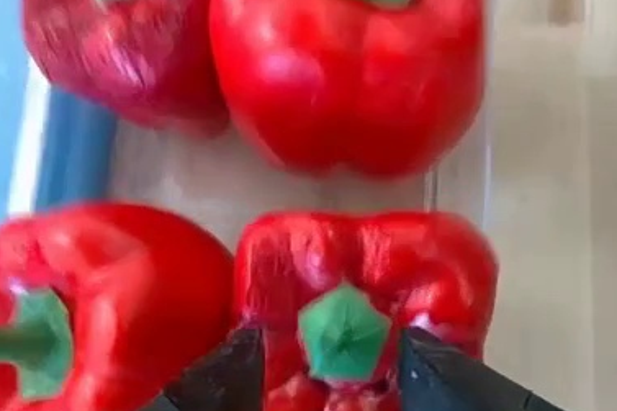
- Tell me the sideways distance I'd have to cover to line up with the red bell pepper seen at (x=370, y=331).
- right: 0.6 cm
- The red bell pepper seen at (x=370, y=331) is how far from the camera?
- around 10.6 cm
